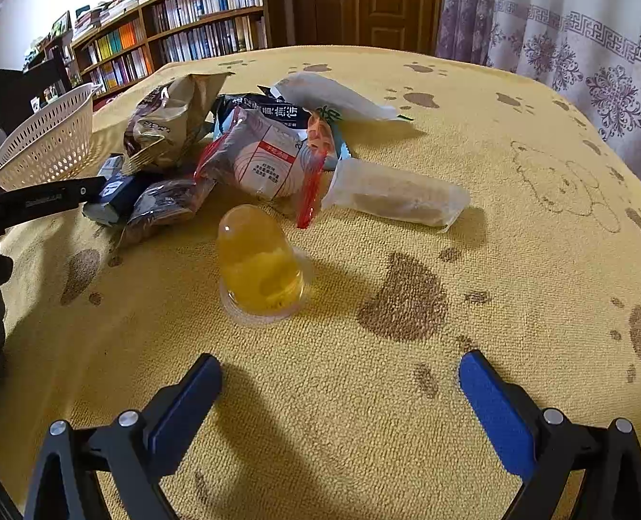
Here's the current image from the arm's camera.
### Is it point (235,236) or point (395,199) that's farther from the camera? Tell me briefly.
Point (395,199) is the farther one.

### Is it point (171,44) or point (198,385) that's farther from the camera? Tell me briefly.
Point (171,44) is the farther one.

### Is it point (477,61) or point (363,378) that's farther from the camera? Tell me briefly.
Point (477,61) is the farther one.

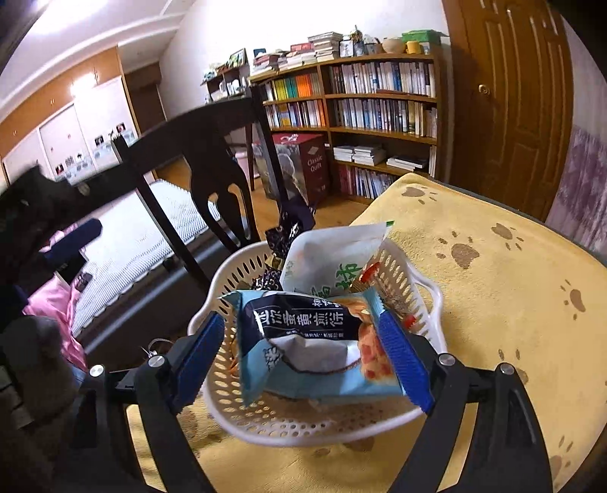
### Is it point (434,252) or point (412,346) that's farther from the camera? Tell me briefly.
Point (434,252) is the farther one.

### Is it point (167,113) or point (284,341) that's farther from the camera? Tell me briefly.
Point (167,113) is the farther one.

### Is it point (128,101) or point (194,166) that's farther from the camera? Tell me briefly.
Point (128,101) is the farther one.

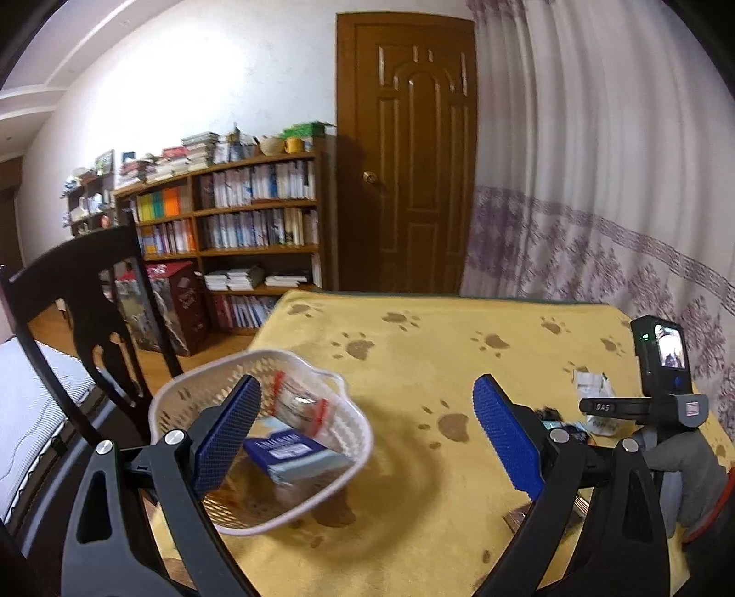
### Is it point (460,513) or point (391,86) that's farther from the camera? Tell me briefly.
Point (391,86) is the farther one.

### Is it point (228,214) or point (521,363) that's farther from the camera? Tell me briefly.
Point (228,214) is the farther one.

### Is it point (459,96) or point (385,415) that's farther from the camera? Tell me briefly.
Point (459,96) is the farther one.

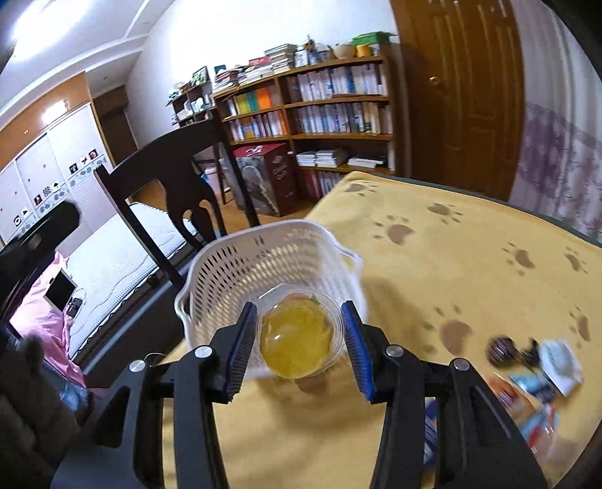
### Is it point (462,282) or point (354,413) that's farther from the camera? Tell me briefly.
Point (462,282) is the farther one.

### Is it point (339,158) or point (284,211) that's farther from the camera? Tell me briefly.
Point (284,211) is the farther one.

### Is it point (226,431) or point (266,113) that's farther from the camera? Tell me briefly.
Point (266,113) is the farther one.

